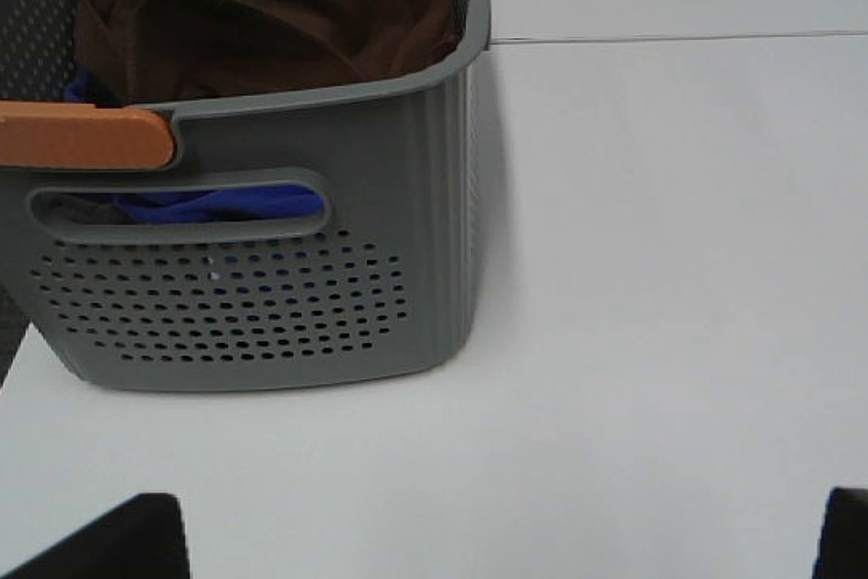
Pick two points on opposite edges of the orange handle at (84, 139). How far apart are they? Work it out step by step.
Real size ≈ 2.4 cm
Edge pixels: (83, 168), (86, 104)
Size in the image = sqrt((86 - 83)^2 + (168 - 104)^2) = 64 px
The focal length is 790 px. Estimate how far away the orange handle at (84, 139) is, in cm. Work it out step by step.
Distance from the camera = focal length * real size / size in the image = 790 * 2.4 / 64 = 29.6 cm
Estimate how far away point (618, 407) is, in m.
0.437
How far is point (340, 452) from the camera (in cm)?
41.9
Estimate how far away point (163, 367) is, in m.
0.419
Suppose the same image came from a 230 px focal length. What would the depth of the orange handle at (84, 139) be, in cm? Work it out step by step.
Distance from the camera = focal length * real size / size in the image = 230 * 2.4 / 64 = 8.6 cm
